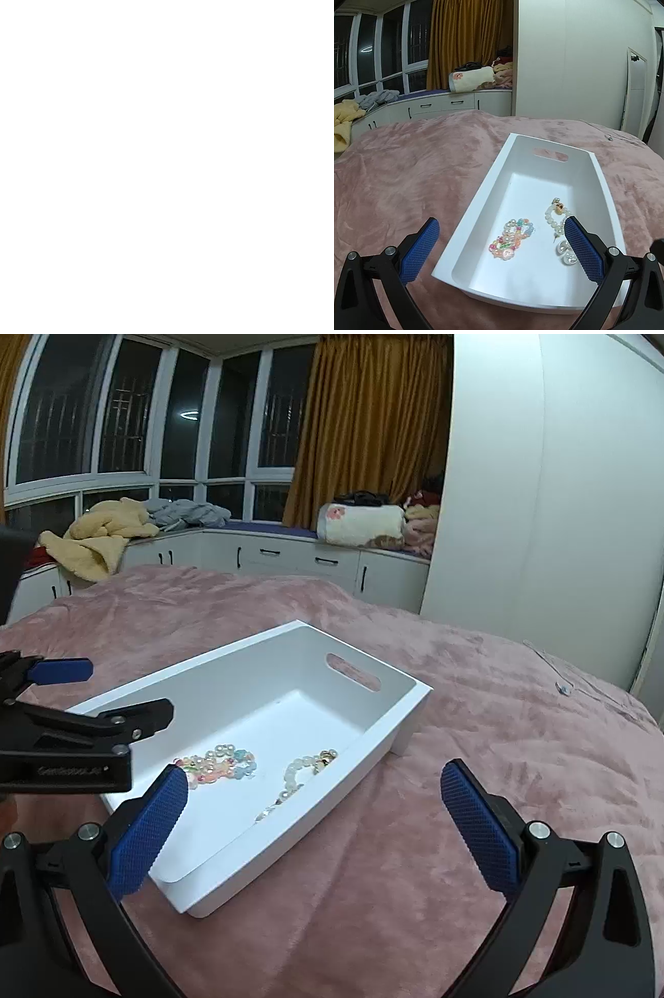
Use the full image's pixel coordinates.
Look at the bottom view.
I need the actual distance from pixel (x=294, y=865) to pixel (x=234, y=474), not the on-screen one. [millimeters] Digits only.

2790

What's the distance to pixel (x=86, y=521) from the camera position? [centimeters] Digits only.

106.6

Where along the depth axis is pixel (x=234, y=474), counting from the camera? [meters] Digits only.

2.209

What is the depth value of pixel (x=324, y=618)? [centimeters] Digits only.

63.0

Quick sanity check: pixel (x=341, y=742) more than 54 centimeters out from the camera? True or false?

false

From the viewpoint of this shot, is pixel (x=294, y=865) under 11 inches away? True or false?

true

